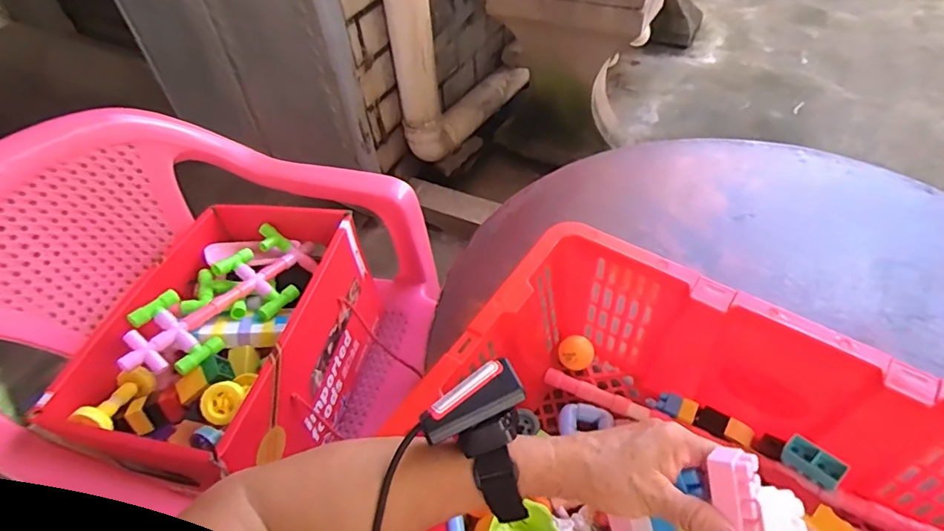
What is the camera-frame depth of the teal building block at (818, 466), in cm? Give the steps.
Opposite edges: (784, 445), (841, 480)
Physical size parallel to the image plane: about 6.1 cm
Apparent size = sqrt((841 - 784)^2 + (480 - 445)^2) = 67 px
Focal length: about 530 px
Distance = focal length * physical size / apparent size = 530 * 6.1 / 67 = 48.3 cm
